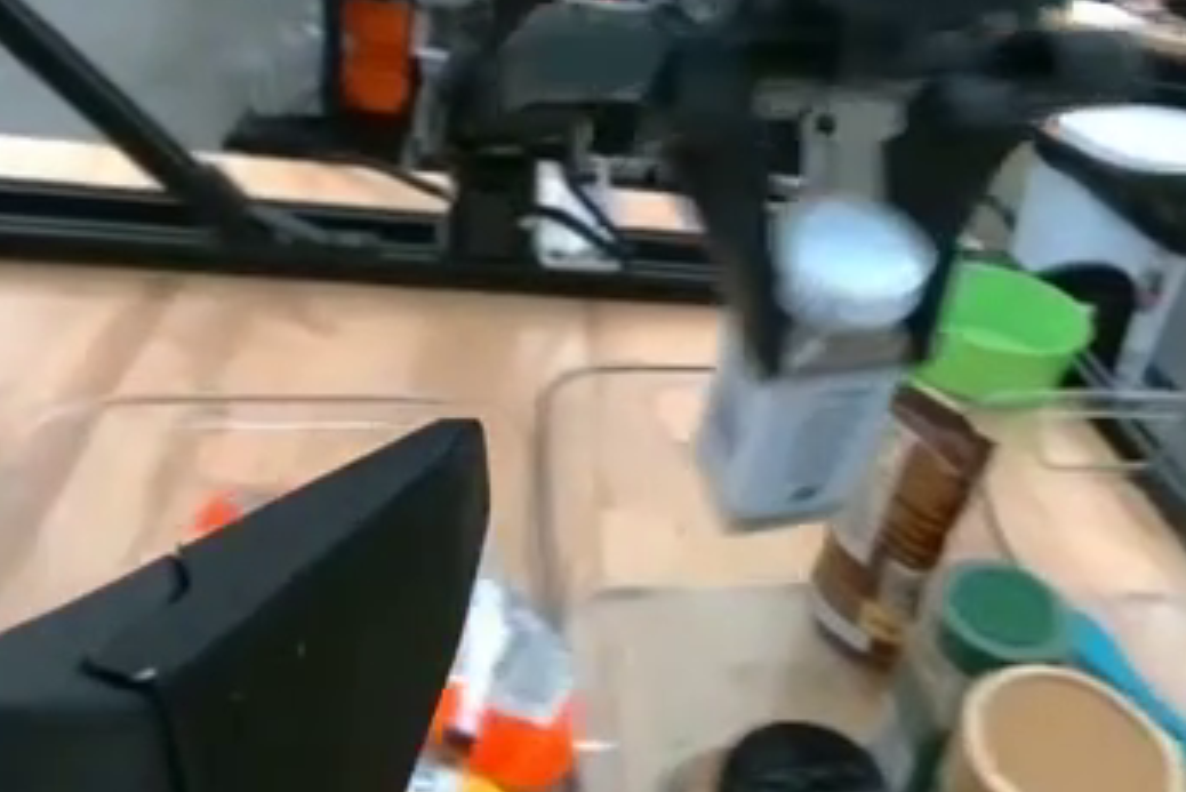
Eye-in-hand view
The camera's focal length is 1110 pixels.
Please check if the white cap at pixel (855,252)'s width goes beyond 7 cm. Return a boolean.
false

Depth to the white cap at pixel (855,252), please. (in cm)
30.1 cm

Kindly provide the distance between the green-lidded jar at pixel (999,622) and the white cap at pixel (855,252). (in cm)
12.6 cm

